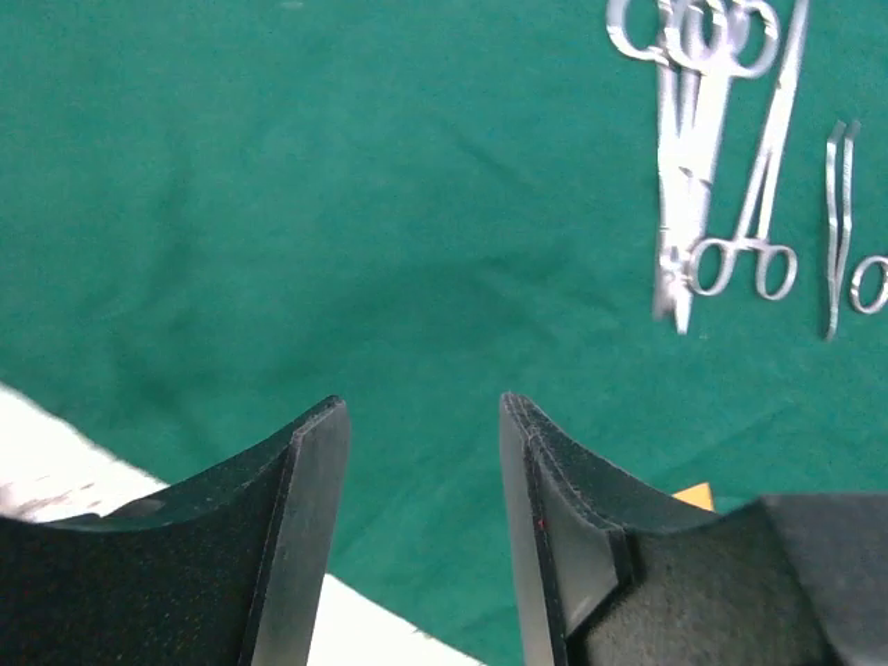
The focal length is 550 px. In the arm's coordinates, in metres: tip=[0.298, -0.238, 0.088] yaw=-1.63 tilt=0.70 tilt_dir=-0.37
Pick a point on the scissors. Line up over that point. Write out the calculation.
Scissors: at (766, 169)
Spot straight below the gripper: (385, 350)
Gap right in the image ≈ 0.170 m
Gap up in the image ≈ 0.072 m
Image right, in the arm's axes = (cos(yaw), sin(yaw)) = (cos(-1.63), sin(-1.63)) = (-0.059, -0.998)
Image up, in the arm's axes = (-sin(yaw), cos(yaw)) = (0.998, -0.059)
Move = gap right × image right + gap up × image up = 0.170 × (-0.059, -0.998) + 0.072 × (0.998, -0.059) = (0.062, -0.174) m
Target = tip + move = (0.298, -0.238) + (0.062, -0.174) = (0.360, -0.412) m
Length of the move = √(0.062² + (-0.174)²) = 0.185 m
Lined up before the move (within 0.02 m)? 0.185 ≥ 0.02, so no
